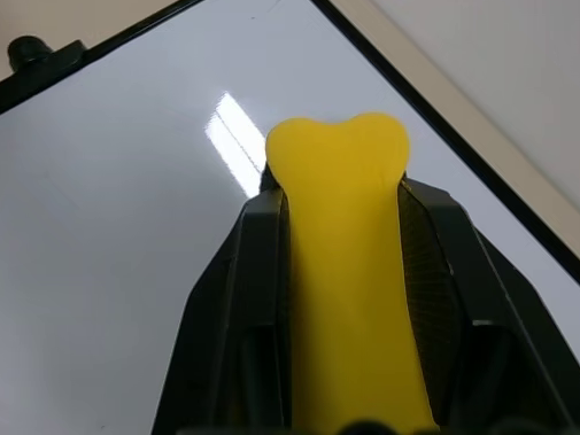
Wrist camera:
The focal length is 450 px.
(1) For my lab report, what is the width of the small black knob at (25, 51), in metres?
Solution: 0.011
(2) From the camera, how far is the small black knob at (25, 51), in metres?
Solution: 0.135
